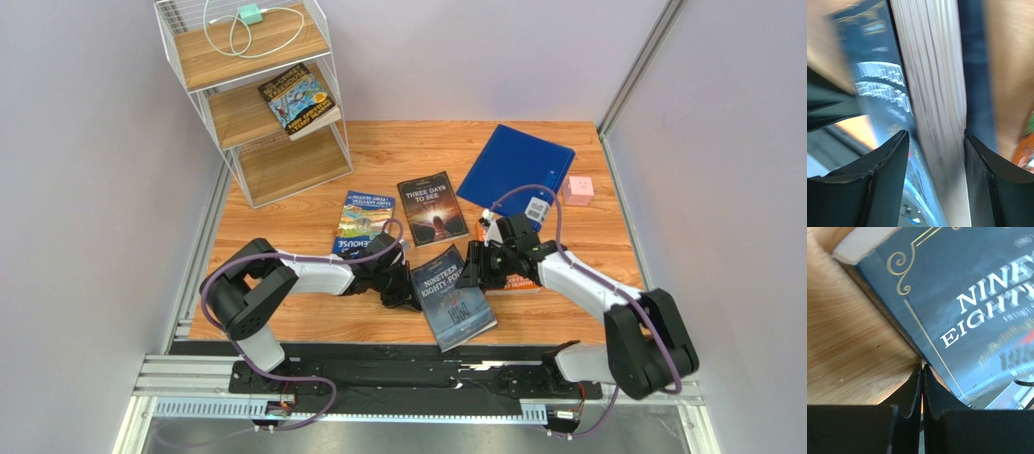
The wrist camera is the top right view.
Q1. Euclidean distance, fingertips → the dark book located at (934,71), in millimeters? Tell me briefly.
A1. The distance from the fingertips to the dark book located at (934,71) is 47 millimeters.

